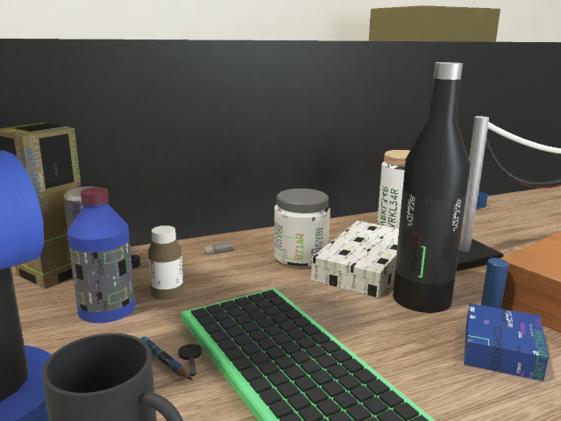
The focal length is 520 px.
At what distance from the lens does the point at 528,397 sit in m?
0.504

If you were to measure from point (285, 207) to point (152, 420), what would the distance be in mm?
410

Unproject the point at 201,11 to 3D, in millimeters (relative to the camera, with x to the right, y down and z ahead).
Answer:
(-400, -1002, 2618)

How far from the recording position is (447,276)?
2.107 ft

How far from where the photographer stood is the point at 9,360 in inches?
17.22

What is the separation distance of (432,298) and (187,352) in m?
0.306

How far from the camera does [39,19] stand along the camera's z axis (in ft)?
8.121

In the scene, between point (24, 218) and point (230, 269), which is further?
point (230, 269)

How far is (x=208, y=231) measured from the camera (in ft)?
3.319

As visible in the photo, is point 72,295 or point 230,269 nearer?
point 72,295

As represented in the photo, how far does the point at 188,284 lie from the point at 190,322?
123 mm

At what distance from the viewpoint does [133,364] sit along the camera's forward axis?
1.352ft

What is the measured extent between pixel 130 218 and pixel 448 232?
57.3cm

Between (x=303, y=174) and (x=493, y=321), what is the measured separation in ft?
1.813

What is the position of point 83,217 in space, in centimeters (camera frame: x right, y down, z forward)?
(-22.5, 0.9, 59.4)

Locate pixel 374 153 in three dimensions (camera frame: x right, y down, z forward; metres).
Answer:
(0.202, -0.121, 1.114)

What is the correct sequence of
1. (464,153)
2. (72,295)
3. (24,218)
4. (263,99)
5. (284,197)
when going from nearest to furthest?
(24,218)
(464,153)
(72,295)
(284,197)
(263,99)

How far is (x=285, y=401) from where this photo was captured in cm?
46.9

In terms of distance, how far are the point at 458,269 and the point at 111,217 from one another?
1.623 ft

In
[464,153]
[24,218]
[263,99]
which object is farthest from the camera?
[263,99]

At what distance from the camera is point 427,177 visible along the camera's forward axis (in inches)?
23.69

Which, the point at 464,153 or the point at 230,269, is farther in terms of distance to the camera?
the point at 230,269

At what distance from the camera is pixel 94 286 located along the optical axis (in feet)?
1.983
